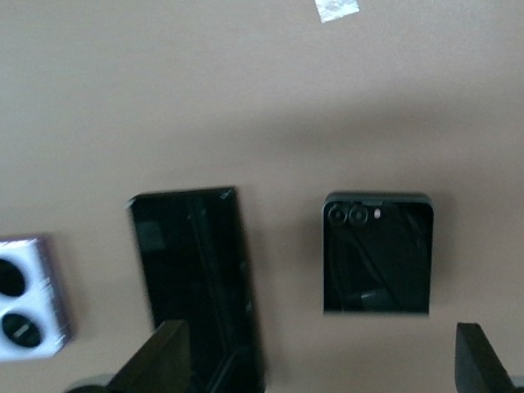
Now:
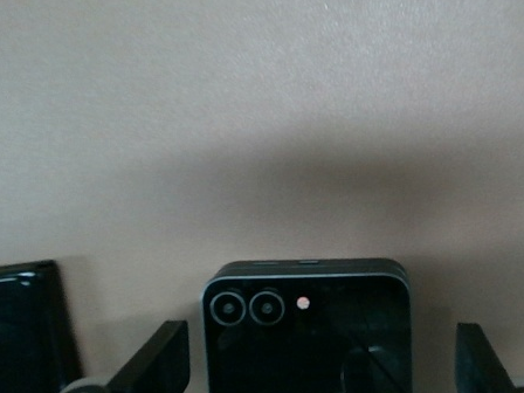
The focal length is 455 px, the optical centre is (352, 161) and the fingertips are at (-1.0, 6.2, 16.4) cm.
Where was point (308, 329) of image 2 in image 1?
[380, 227]
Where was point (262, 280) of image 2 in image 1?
[355, 200]
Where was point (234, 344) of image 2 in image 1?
[340, 235]
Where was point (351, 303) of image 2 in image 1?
[402, 214]
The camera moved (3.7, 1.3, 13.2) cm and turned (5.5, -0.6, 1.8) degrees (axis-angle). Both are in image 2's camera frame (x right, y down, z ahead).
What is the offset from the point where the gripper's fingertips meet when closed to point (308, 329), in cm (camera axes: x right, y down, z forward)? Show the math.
Match in image 1: (380, 227)
Lens distortion: small
Corrected for the turn = (380, 227) rotated by (-5.5, 0.6, -1.8) degrees = (388, 271)
Disparity in x = 388 − 308 = 80 px
Pixels from centre = 388 − 352 = 36 px
Depth = (focal length × move right − pixels from centre × move ahead) ÷ disparity = (455 × 3.7 − 36 × 13.2) ÷ 80 = (1683.5 − 475.2) ÷ 80 = 1208.3 ÷ 80 = 15.1 cm
Right of the camera = (x − centre x) × depth ÷ focal length = (308 − 352) × 15.1 ÷ 455 = -1.5 cm
Down from the camera = (y − centre y) × depth ÷ focal length = (329 − 161) × 15.1 ÷ 455 = 5.6 cm
Offset = (right, down, depth) − fingertips = (-1.5, 5.6, 15.1) − (-1.0, 6.2, 16.4) = (-0.5, -0.6, -1.3) cm
If I closed now, would that point be between the fingertips? yes
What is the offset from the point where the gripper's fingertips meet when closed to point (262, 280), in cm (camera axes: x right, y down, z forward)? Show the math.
Match in image 1: (355, 200)
Lens distortion: small
Corrected for the turn = (355, 200) rotated by (-5.5, 0.6, -1.8) degrees = (362, 244)
Disparity in x = 362 − 262 = 100 px
Pixels from centre = 362 − 352 = 10 px
Depth = (focal length × move right − pixels from centre × move ahead) ÷ disparity = (455 × 3.7 − 10 × 13.2) ÷ 100 = (1683.5 − 132) ÷ 100 = 1551.5 ÷ 100 = 15.5 cm
Right of the camera = (x − centre x) × depth ÷ focal length = (262 − 352) × 15.5 ÷ 455 = -3.1 cm
Down from the camera = (y − centre y) × depth ÷ focal length = (280 − 161) × 15.5 ÷ 455 = 4.1 cm
Offset = (right, down, depth) − fingertips = (-3.1, 4.1, 15.5) − (-1.0, 6.2, 16.4) = (-2.1, -2.1, -0.9) cm
If I closed now, would that point be between the fingertips? no
